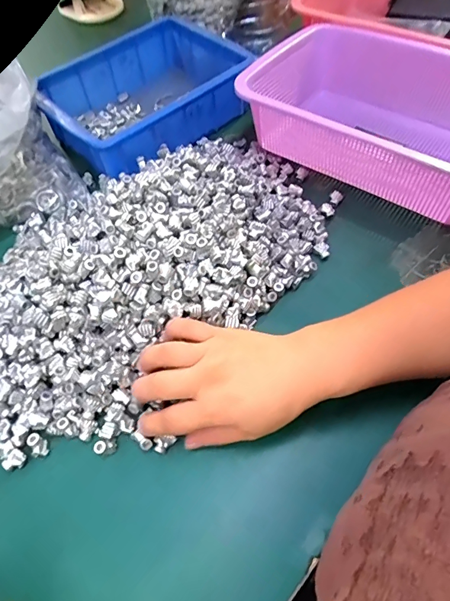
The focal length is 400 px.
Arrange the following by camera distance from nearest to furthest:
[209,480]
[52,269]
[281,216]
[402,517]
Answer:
[402,517], [209,480], [52,269], [281,216]

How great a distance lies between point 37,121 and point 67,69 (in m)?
0.105

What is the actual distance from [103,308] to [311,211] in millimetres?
242

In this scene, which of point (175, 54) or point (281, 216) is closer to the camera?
point (281, 216)

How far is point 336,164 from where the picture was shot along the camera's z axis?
430 millimetres

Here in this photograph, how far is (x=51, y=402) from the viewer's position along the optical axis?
0.335m

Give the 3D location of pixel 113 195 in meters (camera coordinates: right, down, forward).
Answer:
(-0.105, -0.099, 0.381)

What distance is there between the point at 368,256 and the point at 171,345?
235 mm

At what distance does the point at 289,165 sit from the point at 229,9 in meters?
0.292

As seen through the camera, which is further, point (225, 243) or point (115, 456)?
point (225, 243)

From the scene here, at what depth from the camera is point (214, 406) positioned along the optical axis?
0.924 feet

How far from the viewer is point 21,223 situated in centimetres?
45.4

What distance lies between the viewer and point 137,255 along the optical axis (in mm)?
343

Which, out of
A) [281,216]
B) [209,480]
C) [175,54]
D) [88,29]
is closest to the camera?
[209,480]

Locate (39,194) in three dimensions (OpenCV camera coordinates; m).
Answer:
(-0.208, -0.119, 0.453)

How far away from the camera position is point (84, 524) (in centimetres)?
30.2

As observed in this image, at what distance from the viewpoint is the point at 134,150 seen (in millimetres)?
460

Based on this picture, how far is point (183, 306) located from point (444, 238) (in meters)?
0.292

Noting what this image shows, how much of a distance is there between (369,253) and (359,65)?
308 mm

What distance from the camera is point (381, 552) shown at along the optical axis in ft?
0.659

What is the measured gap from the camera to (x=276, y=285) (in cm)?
38.7

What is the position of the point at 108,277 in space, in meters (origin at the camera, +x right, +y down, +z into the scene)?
(-0.098, -0.020, 0.338)
